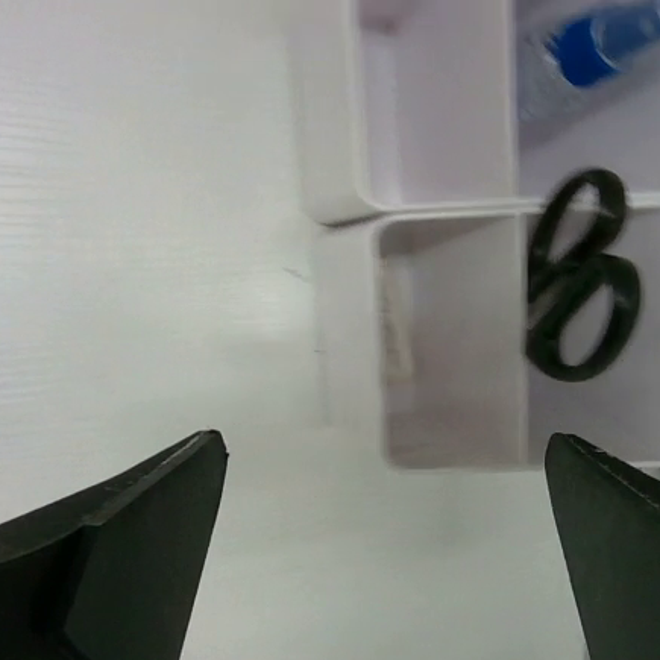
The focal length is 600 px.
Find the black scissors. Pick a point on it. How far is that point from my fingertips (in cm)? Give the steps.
Where the fingertips would meet: pixel (381, 445), depth ≈ 14.9 cm
Black scissors: pixel (563, 284), depth ≈ 19.6 cm
Forward = object depth - fingertip depth = 19.6 - 14.9 = 4.7 cm
Right of the fingertips ≈ 6.0 cm
Down from the fingertips ≈ -4.6 cm
Straight-line distance = sqrt(forward^2 + right^2 + down^2) = sqrt(4.7^2 + 6.0^2 + (-4.6)^2) = 8.9 cm
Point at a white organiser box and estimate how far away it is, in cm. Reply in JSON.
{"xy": [405, 82], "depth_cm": 26.0}
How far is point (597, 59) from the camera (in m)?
0.192
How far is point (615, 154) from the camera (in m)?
0.220
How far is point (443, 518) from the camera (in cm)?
31.9
